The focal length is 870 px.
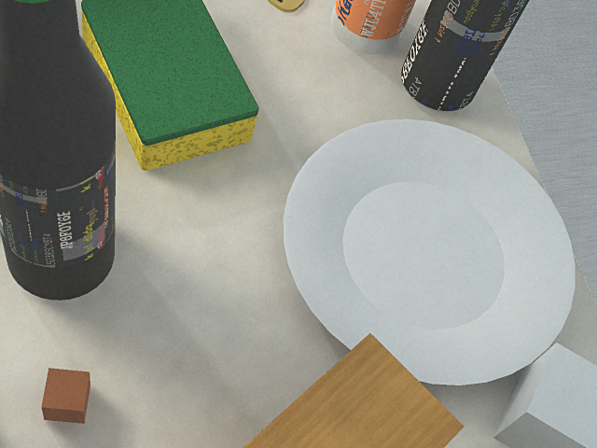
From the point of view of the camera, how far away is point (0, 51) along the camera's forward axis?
333 millimetres

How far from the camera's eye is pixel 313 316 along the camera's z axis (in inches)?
19.72

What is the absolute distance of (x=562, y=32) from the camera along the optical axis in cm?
170.2

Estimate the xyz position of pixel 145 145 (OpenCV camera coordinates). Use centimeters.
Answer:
(-8.8, -4.6, 50.4)

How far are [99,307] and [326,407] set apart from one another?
15.4cm

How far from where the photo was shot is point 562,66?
165.5 cm

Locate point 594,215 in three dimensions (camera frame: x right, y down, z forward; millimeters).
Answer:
(499, -15, 1493)

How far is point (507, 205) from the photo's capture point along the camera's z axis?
0.552 m

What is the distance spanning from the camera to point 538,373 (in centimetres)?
46.8

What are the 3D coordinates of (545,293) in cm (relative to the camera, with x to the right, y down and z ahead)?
(14.5, 4.1, 52.1)

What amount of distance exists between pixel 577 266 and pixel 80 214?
0.313m

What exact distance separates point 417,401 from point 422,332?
10.3cm

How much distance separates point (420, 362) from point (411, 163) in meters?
0.137

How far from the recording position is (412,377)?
1.336 feet

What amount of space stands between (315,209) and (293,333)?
77 millimetres

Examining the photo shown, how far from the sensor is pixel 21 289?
0.476 metres

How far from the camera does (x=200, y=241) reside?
51.2 centimetres
